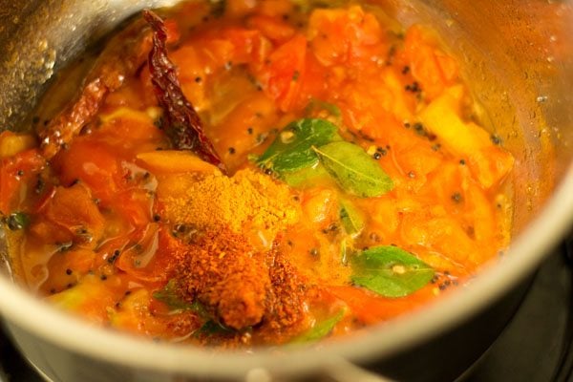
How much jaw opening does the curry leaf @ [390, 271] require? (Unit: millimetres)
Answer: Best guess: 16 mm.
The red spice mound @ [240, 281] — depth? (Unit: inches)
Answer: I'd estimate 12.9 in.
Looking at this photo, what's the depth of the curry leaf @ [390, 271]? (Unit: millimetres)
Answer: Roughly 351 mm from the viewpoint.
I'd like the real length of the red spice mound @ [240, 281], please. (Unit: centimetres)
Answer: Probably 4.3 cm.
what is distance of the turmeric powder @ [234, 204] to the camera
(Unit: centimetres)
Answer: Estimated at 35.1 cm.
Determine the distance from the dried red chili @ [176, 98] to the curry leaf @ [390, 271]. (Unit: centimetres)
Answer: Just about 9.5 cm.
